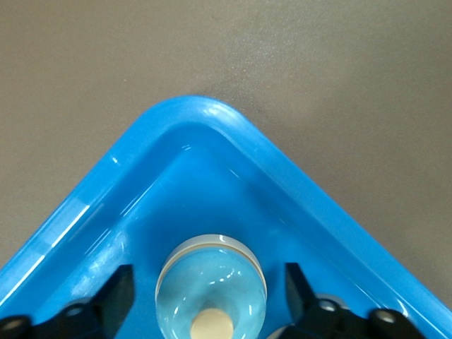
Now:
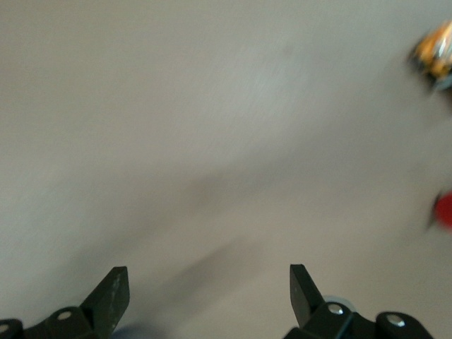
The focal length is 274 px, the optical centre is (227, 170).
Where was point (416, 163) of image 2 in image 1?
out of view
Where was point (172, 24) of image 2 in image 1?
out of view
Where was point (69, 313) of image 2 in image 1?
on the gripper
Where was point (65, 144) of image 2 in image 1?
out of view
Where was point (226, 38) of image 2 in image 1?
out of view
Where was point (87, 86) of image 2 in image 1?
out of view
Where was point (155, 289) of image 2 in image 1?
[222, 31]
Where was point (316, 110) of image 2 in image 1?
out of view
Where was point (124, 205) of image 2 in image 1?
out of view
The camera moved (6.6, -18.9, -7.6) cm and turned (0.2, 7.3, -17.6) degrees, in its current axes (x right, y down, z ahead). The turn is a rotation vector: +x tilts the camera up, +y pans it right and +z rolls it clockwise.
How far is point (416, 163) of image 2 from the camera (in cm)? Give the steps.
In image 1: out of view, so can't triangulate
Depth ≈ 26.6 cm
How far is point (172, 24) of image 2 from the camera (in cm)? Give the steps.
In image 1: out of view, so can't triangulate
Depth ≈ 22.3 cm
